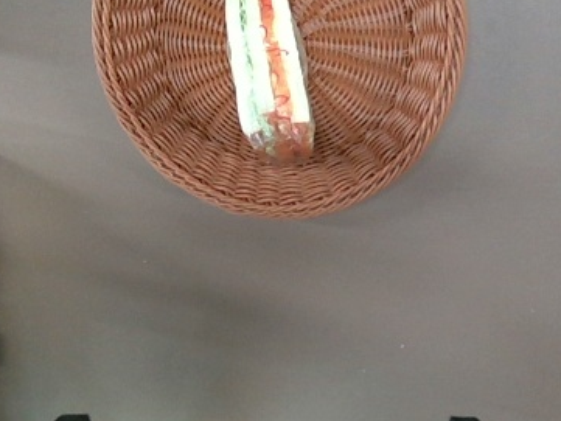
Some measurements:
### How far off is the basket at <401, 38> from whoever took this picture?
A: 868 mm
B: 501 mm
B

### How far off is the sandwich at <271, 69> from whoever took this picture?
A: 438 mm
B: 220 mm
A

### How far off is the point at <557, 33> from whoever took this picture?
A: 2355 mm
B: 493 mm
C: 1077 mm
B

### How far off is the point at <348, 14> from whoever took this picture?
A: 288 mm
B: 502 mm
B

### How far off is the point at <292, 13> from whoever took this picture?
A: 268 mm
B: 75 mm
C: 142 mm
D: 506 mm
D

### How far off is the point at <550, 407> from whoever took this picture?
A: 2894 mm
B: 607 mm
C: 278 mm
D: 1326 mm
B

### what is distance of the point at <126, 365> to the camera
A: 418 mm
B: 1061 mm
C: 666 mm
C

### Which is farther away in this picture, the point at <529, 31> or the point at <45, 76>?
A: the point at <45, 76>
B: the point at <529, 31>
A

